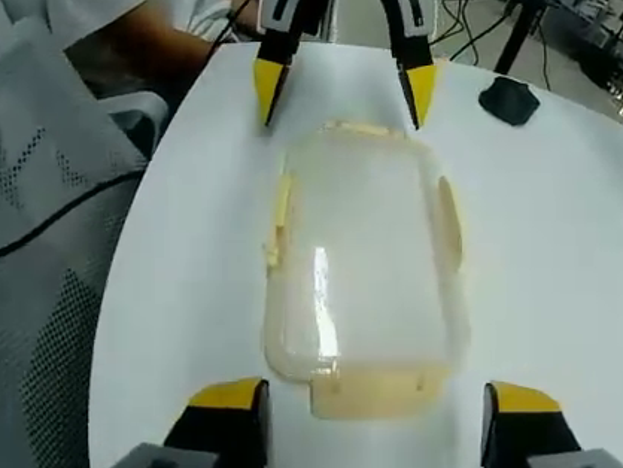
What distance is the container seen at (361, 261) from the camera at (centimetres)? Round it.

18 cm

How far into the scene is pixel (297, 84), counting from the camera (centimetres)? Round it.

29 cm

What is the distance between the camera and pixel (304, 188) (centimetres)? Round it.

21 cm

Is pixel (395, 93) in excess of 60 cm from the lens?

No

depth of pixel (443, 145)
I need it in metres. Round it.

0.25 m

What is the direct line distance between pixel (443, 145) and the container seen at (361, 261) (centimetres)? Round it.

14 cm

